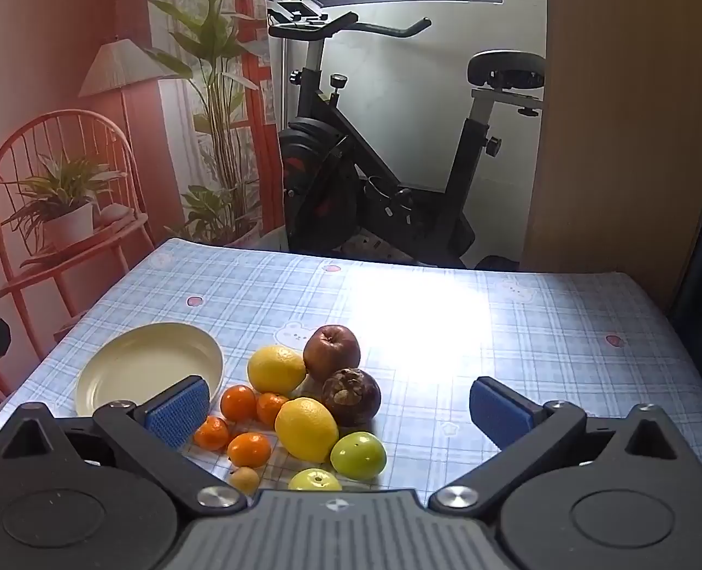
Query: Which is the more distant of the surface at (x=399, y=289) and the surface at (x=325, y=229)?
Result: surface at (x=325, y=229)
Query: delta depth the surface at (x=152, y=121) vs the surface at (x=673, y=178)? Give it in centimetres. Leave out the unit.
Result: 42.8
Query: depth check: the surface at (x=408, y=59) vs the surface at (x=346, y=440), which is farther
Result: surface at (x=408, y=59)
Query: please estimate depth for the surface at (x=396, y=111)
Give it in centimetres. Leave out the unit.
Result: 139.6
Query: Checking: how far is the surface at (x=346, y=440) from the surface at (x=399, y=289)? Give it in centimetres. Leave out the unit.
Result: 29.9
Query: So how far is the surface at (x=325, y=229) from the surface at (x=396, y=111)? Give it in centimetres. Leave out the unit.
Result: 51.1
